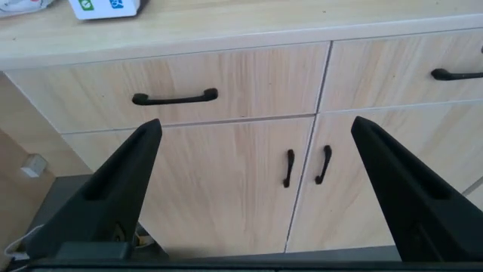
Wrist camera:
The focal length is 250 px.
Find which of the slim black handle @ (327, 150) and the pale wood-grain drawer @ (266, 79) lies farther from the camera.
slim black handle
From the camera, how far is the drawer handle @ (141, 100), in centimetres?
39.0
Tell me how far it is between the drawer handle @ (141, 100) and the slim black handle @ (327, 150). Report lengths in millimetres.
400
